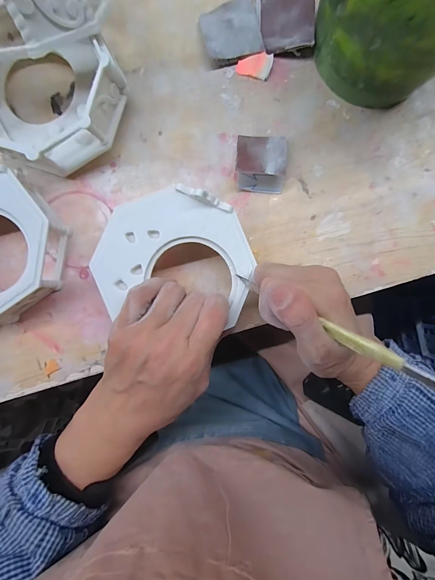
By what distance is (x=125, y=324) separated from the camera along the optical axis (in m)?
0.201

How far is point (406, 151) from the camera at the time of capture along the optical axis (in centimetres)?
25.9

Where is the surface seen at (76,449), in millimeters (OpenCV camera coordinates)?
(-101, 115, 215)

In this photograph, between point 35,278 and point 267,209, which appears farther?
point 267,209

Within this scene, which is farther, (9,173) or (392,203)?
(392,203)

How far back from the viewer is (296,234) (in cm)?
25.7

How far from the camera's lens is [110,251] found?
0.720 ft

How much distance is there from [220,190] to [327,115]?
123 millimetres

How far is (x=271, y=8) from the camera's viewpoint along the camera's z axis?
246mm

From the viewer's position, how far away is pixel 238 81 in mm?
258

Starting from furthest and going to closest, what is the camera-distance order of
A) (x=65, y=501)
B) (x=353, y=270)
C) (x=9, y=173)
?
(x=353, y=270) > (x=9, y=173) > (x=65, y=501)

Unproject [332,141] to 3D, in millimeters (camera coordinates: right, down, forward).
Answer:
(107, -138, 257)

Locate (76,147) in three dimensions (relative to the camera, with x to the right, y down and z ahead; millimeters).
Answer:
(-115, -118, 243)

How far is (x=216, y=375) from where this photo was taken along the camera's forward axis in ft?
1.146

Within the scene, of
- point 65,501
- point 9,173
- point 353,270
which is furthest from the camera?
point 353,270

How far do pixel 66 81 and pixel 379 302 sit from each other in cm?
66.1

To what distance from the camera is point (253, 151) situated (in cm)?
24.4

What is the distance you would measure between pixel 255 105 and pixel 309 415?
32.4cm

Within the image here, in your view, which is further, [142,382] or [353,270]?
[353,270]

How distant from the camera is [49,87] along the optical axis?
0.849ft

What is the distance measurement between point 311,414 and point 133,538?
23.7 centimetres

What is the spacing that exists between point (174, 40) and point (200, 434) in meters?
0.381

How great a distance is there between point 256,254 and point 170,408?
14.4 cm
